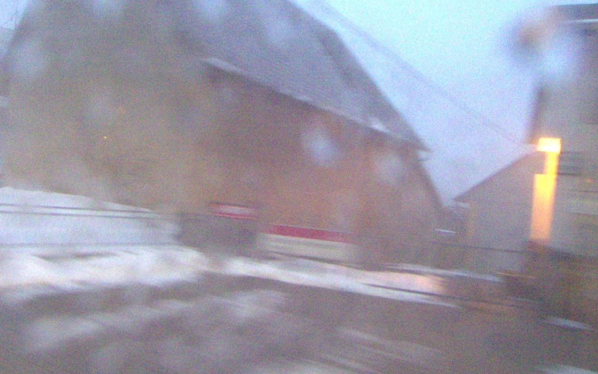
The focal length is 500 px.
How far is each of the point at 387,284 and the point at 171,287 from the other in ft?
14.0

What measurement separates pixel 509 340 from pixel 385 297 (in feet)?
8.41

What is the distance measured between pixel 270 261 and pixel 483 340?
4.26 meters

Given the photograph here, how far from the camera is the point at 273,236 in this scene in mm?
9433

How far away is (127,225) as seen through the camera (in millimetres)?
10102

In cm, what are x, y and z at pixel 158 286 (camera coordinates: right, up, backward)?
(-216, -147, -755)

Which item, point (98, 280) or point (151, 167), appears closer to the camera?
point (98, 280)

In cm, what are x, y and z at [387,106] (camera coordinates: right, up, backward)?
(20, 18, -118)

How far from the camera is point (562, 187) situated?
8087 mm

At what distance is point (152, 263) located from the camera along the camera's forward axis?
8190mm

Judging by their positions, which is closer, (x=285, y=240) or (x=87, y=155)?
(x=285, y=240)

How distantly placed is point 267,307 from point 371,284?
6.52 ft

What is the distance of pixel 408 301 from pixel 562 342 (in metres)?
2.57

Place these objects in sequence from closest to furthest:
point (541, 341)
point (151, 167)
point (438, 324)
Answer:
1. point (541, 341)
2. point (438, 324)
3. point (151, 167)

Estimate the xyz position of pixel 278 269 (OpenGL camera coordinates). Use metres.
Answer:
(-0.39, -1.48, -9.25)

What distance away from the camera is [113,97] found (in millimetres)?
12330

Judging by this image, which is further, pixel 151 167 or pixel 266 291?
pixel 151 167

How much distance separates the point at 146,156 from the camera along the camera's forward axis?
37.6ft

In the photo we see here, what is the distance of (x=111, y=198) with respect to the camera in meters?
12.4

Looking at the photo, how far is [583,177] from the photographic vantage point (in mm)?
7949

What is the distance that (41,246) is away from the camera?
7.18 m

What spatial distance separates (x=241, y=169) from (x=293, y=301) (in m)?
4.08

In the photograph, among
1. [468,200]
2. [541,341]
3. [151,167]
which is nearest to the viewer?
[541,341]
